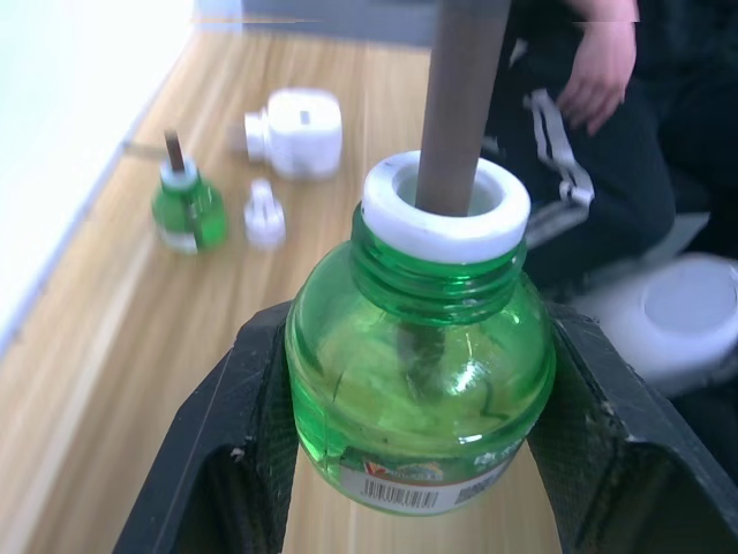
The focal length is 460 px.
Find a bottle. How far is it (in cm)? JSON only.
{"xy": [419, 343], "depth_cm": 6.4}
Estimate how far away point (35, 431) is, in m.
0.22
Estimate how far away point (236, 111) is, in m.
0.40
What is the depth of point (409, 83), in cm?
47.8
